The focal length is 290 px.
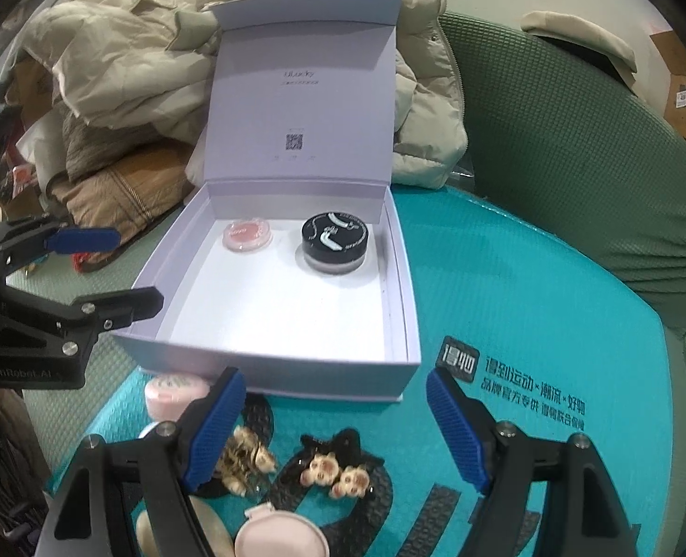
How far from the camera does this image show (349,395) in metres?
0.20

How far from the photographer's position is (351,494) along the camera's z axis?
0.13 meters

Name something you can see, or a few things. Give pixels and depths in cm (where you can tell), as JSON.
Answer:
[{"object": "pink round compact", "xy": [176, 390], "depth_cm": 16.2}, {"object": "small pink blush pot", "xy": [248, 234], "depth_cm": 30.6}, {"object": "open gift box", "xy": [286, 306], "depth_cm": 25.6}, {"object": "pale pink puff case", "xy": [282, 546]}, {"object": "green ribbed cover", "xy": [570, 156]}, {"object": "black-lidded jar", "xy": [335, 243], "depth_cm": 27.1}]

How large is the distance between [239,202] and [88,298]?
25.8 centimetres

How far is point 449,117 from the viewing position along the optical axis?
36.8 cm

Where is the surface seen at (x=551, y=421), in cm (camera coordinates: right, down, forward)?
(19.4, 12.8, 18.7)

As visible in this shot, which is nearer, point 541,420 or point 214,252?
point 541,420

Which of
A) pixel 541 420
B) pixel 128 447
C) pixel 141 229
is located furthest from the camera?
pixel 141 229

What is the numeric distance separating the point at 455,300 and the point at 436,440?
0.14m

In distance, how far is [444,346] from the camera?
0.787ft

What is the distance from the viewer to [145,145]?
0.34 metres

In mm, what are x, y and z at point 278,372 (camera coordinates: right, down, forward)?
(-41, 60, 172)

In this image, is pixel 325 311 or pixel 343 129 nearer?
pixel 325 311

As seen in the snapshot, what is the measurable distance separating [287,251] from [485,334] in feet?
0.73

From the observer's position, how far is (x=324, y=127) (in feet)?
0.96

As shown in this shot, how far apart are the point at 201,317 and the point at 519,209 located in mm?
504

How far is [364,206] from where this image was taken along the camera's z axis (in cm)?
33.2

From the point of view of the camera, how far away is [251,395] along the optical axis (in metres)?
0.20
